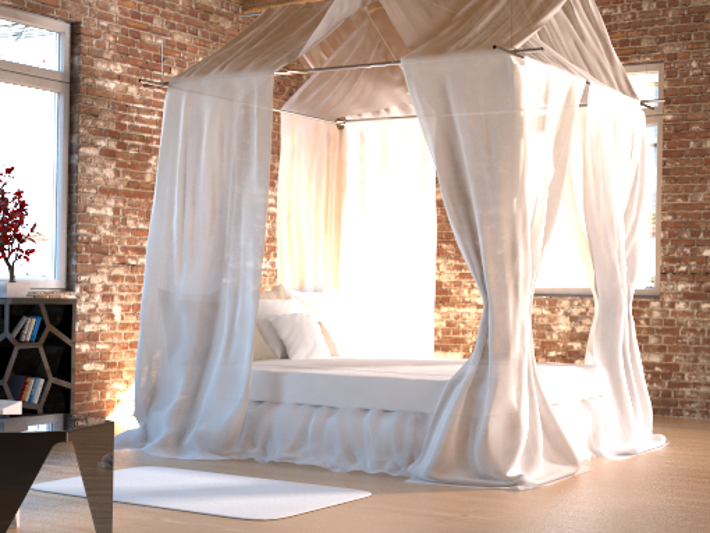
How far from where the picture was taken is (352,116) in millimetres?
8570

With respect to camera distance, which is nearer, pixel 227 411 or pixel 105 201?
pixel 227 411

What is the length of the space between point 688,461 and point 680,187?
294 centimetres

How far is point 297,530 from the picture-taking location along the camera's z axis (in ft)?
15.6

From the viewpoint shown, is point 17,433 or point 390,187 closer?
point 17,433

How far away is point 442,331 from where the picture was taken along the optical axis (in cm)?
1014

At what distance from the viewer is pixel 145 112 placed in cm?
888

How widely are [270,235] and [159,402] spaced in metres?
3.29

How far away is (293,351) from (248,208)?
108 cm

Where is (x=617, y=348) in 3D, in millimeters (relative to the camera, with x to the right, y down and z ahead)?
(1550, 484, 7150)

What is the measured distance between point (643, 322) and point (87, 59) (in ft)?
14.6

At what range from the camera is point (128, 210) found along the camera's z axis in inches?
344

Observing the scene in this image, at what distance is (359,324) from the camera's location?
8318mm

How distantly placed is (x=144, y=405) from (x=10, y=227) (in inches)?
60.1

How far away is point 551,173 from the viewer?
21.0 ft

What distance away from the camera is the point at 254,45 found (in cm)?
727

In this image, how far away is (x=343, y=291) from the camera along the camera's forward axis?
872cm

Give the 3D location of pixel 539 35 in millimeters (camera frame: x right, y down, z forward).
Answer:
(1080, -1357, 7181)

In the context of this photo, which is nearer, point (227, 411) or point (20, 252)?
point (227, 411)

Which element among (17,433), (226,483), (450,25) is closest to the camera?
(17,433)

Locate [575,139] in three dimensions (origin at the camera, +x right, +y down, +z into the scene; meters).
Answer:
(1.38, -0.79, 7.64)

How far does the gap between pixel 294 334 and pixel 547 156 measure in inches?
82.0

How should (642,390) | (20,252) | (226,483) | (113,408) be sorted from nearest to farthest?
(226,483), (642,390), (20,252), (113,408)
